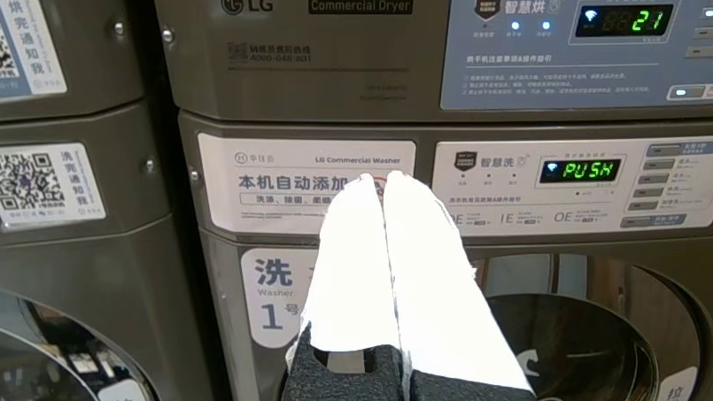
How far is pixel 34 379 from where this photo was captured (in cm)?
68.0

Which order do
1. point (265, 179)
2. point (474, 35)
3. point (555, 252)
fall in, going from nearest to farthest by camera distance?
point (474, 35)
point (265, 179)
point (555, 252)

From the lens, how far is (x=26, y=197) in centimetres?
51.8

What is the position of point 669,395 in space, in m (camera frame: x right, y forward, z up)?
(0.405, 0.751, -0.253)

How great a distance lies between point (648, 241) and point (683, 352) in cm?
22.9

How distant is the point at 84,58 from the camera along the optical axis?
1.504 ft

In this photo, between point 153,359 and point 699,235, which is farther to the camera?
point 153,359

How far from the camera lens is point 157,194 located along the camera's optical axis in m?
0.56

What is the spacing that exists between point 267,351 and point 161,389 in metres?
0.17

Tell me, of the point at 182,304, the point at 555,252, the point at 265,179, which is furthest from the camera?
the point at 182,304

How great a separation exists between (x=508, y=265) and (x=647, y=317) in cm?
20.7

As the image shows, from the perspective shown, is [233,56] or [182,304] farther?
[182,304]

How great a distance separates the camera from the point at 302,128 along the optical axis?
18.90 inches

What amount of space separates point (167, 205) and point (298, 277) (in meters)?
0.15

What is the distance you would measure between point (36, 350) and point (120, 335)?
0.341 ft

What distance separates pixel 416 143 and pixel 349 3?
130 millimetres

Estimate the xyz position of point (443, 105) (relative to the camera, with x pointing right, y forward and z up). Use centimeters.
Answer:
(6.9, 46.5, 7.6)

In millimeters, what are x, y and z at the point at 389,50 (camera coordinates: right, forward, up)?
(24, 438, 114)

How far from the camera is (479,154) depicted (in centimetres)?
49.3

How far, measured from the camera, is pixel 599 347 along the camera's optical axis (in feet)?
2.32

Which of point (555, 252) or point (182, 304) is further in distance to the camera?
point (182, 304)

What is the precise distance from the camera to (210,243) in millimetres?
572

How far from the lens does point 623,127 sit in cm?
48.9
